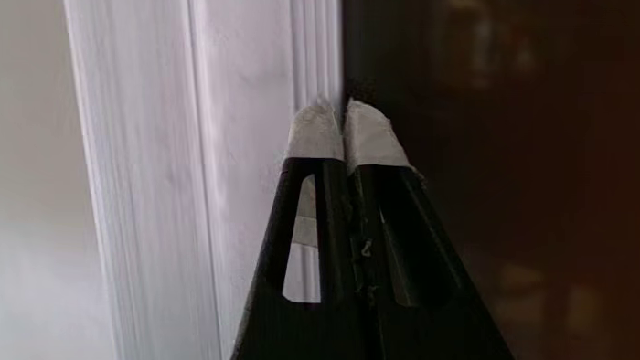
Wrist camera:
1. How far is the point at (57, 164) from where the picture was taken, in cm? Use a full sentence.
In this image, the depth of the point at (57, 164) is roughly 42.4 cm.
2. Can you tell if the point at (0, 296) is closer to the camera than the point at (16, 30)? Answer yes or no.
No
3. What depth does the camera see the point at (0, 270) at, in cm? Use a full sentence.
The camera's distance to the point at (0, 270) comes out to 49.2 cm.
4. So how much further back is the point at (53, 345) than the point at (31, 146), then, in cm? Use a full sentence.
The offset in depth of the point at (53, 345) relative to the point at (31, 146) is 7.5 cm.
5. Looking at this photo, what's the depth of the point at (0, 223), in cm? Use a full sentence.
Relative to the camera, the point at (0, 223) sits at a depth of 47.1 cm.
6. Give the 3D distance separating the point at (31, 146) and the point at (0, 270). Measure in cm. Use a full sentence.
Measured in 3D, the distance from the point at (31, 146) to the point at (0, 270) is 13.3 cm.
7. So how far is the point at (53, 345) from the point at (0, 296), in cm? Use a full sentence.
Measured in 3D, the distance from the point at (53, 345) to the point at (0, 296) is 6.3 cm.
